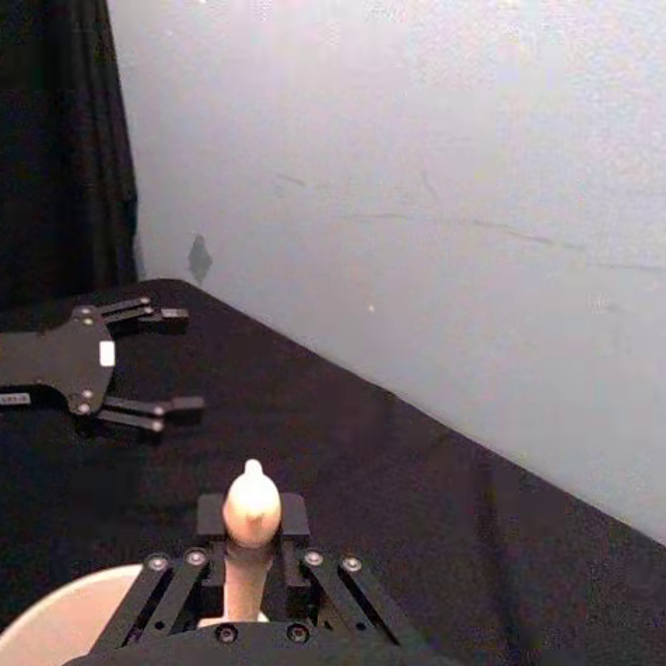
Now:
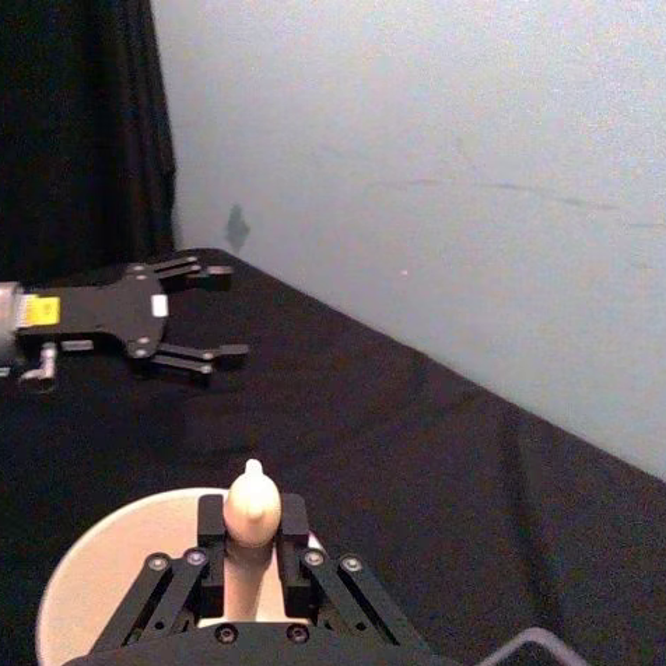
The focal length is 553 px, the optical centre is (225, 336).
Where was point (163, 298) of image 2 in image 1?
[110, 345]
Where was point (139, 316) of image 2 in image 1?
[83, 366]
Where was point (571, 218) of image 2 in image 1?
[542, 258]
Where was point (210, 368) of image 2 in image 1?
[161, 425]
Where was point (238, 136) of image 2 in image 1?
[200, 164]
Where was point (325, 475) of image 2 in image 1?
hidden
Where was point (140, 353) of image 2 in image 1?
[83, 408]
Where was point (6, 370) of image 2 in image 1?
out of view
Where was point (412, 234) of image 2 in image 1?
[378, 269]
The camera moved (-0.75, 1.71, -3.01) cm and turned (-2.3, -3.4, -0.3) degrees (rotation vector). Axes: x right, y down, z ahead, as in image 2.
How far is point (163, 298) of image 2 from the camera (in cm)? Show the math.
Match in image 1: (110, 345)
Lens distortion: small
Corrected for the turn = (110, 345) rotated by (2.3, 3.4, 0.3) degrees = (144, 322)
Disparity in y = 322 - 298 = 24 px
Pixels from centre = 322 - 336 = -14 px
Depth = (focal length × move down - pixels from centre × move ahead) / disparity = (553 × 1.71 - (-14) × (-3.01)) / 24 = (945.63 - 42.14) / 24 = 903.49 / 24 = 37.6 cm
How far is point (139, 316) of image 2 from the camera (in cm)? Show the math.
Match in image 1: (83, 366)
Lens distortion: small
Corrected for the turn = (83, 366) rotated by (2.3, 3.4, 0.3) degrees = (118, 343)
Disparity in y = 343 - 316 = 27 px
Pixels from centre = 343 - 336 = 7 px
Depth = (focal length × move down - pixels from centre × move ahead) / disparity = (553 × 1.71 - 7 × (-3.01)) / 27 = (945.63 - (-21.07)) / 27 = 966.7 / 27 = 35.8 cm
